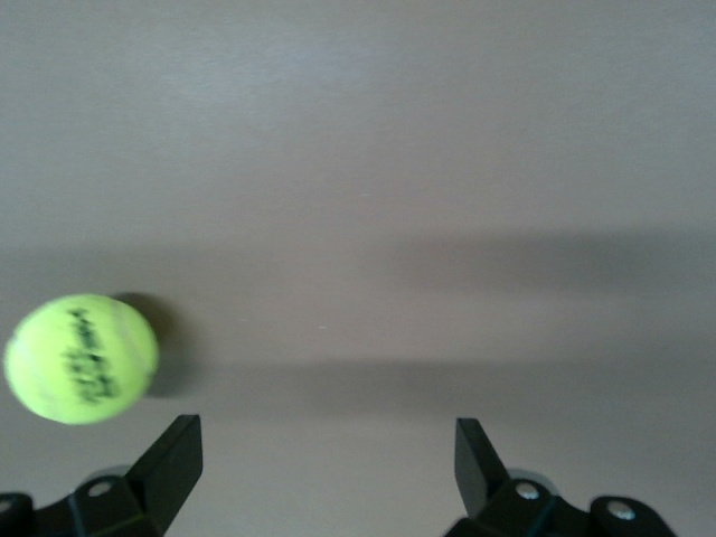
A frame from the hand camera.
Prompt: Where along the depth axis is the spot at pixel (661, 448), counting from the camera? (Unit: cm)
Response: 23.1 centimeters.

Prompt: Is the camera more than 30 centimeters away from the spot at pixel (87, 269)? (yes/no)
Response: No.

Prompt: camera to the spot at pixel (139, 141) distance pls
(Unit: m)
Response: 0.224 meters.

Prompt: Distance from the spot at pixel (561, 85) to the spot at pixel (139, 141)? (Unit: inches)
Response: 8.2 inches.

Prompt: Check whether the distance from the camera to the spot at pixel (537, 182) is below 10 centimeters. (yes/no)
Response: No.

